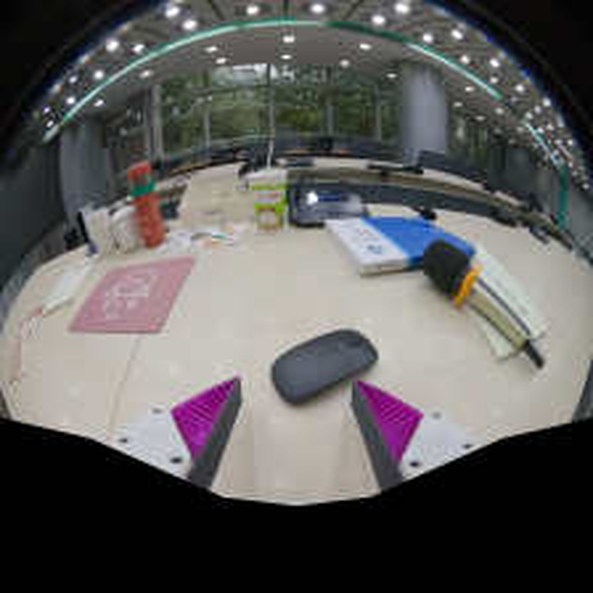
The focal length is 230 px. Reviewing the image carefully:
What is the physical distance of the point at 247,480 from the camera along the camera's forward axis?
0.139 metres

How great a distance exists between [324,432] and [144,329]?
10.57 inches

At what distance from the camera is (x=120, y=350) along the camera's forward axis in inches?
9.55

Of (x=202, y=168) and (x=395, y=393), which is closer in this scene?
(x=395, y=393)

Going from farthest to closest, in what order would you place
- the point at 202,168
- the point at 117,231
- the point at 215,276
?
the point at 202,168
the point at 117,231
the point at 215,276

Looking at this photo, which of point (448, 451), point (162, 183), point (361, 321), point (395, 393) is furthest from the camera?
point (162, 183)

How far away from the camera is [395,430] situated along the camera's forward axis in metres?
0.094

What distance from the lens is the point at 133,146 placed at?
3254mm

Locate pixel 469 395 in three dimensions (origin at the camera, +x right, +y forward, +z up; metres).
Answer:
(0.190, 0.180, -0.110)

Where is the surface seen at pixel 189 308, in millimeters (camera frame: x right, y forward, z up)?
(-157, 312, -18)

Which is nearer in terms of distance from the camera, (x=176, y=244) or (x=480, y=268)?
(x=480, y=268)

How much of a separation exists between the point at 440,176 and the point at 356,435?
247.2 cm

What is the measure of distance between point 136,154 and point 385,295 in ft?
18.806

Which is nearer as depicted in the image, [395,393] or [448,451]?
[448,451]

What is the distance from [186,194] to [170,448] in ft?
2.269

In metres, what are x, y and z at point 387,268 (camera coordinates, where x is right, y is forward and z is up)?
(0.148, 0.357, 0.044)

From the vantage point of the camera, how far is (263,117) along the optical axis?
3.808 m

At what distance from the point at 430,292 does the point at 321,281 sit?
0.579ft

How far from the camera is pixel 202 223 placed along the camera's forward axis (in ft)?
1.890

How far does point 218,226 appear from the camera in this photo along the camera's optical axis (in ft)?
1.844

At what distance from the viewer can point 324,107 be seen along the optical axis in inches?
150.99

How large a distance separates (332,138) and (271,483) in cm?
313.6

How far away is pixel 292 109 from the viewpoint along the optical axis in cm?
381.4
